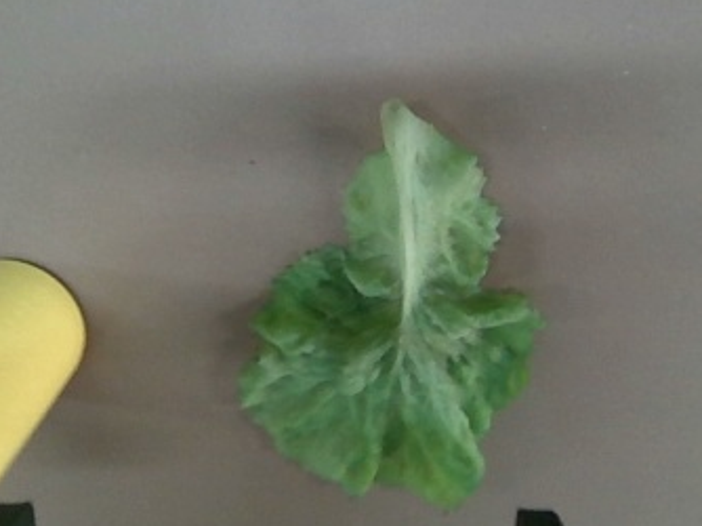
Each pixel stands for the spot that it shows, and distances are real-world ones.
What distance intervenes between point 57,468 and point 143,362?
71 millimetres

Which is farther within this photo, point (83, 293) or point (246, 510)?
point (246, 510)

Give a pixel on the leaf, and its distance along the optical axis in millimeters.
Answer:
(396, 354), 331 millimeters

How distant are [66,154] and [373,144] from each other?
0.12 m

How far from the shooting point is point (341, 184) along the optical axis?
32.6 cm

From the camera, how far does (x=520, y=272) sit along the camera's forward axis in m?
0.34

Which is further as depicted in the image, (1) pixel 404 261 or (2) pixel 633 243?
(2) pixel 633 243

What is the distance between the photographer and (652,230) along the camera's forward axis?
0.33 metres

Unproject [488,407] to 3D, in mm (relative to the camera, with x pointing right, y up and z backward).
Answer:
(60, -62, -357)

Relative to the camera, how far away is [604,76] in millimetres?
307

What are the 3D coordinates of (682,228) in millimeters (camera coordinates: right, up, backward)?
(133, 14, -328)

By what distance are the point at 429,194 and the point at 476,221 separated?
0.089 feet

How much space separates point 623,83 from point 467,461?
0.536ft

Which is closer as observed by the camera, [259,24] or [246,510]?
[259,24]

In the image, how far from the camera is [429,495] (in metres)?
0.36

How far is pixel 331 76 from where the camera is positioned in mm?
310

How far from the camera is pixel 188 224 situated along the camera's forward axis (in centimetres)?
33.3

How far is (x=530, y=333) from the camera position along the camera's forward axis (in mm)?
341
